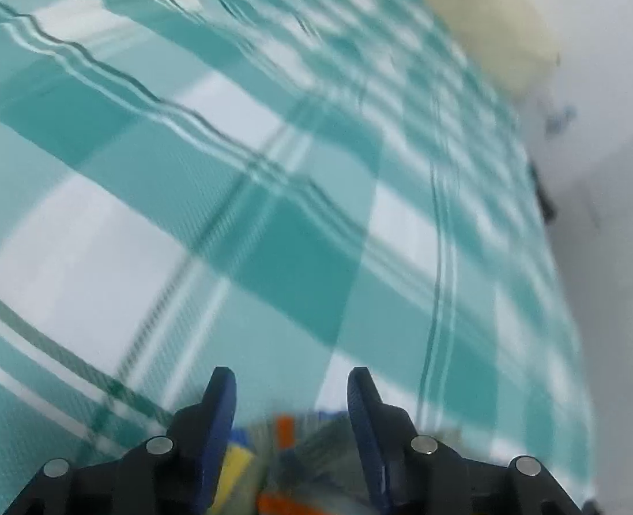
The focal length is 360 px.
Q: Point (336, 24) — depth (centimetres)? Just the number.
A: 62.8
Q: Could you estimate how far point (270, 342) is from the camera (centimetres)? Just the number.
A: 17.7
Q: Which is closer to where the photo was taken from, point (142, 69) or point (273, 499)?
A: point (273, 499)
